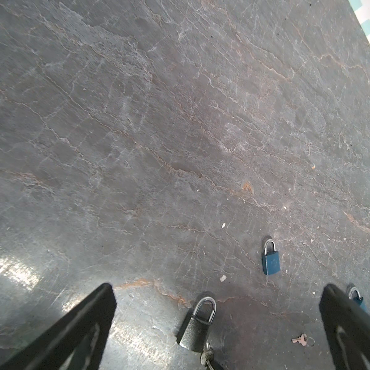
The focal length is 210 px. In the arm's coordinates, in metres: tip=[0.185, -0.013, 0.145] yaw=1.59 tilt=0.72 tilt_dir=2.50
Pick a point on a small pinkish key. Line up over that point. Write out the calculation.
Small pinkish key: pixel (300, 339)
Spot straight below the gripper: (150, 241)
Error right in the image ≈ 0.219 m
Error up in the image ≈ -0.156 m
Image right, in the arm's axes = (cos(yaw), sin(yaw)) = (cos(1.59), sin(1.59)) = (-0.019, 1.000)
Image up, in the arm's axes = (-sin(yaw), cos(yaw)) = (-1.000, -0.019)
Move = error right × image right + error up × image up = 0.219 × (-0.019, 1.000) + (-0.156) × (-1.000, -0.019) = (0.152, 0.222) m
Goal = tip + move = (0.185, -0.013) + (0.152, 0.222) = (0.337, 0.209) m
Length of the move = √(0.152² + 0.222²) = 0.269 m
Lined up before the move (within 0.02 m)? 0.269 ≥ 0.02, so no
